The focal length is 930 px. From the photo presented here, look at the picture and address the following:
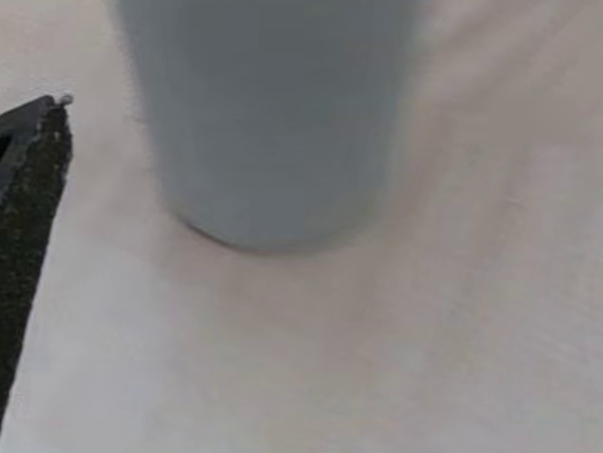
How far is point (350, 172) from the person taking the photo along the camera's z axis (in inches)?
8.86

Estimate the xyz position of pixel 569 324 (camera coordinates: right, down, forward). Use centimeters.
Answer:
(6.4, 2.3, 22.6)

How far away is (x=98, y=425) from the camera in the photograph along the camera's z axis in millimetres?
207

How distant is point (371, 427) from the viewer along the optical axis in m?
0.207

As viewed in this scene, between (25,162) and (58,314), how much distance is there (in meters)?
0.113

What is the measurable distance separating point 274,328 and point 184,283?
0.026 meters

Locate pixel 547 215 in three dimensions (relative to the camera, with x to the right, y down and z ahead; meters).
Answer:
(0.065, -0.003, 0.248)

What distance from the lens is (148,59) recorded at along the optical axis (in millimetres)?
199

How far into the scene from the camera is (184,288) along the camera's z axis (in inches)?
9.13

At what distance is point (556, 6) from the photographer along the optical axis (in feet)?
1.013

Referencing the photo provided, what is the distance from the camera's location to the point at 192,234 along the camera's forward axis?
0.804 ft

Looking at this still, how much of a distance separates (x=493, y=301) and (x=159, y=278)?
82mm

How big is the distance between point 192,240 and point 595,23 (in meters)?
0.154

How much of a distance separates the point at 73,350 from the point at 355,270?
7.0cm

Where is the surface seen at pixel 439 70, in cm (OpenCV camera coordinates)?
(4.3, -4.8, 28.8)

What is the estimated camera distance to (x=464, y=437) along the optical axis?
20.6 centimetres

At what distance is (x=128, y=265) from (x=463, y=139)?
101 millimetres

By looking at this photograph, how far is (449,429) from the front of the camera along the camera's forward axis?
0.678 ft
